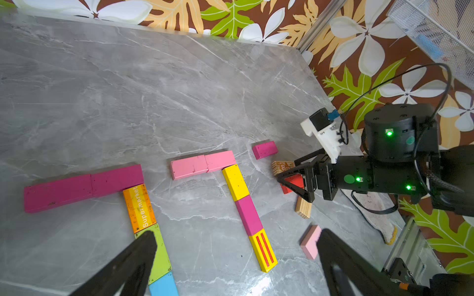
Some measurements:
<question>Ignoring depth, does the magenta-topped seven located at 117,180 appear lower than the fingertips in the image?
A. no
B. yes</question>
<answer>A. no</answer>
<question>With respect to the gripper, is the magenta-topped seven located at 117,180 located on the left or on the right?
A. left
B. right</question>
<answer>A. left</answer>
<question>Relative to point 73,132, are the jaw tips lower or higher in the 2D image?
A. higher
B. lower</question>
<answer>B. lower</answer>
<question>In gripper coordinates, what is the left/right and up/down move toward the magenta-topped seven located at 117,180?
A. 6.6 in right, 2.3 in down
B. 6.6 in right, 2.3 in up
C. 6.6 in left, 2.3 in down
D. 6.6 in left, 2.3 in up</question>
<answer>C. 6.6 in left, 2.3 in down</answer>
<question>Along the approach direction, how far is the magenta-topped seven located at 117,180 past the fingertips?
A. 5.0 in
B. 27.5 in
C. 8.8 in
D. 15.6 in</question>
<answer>A. 5.0 in</answer>
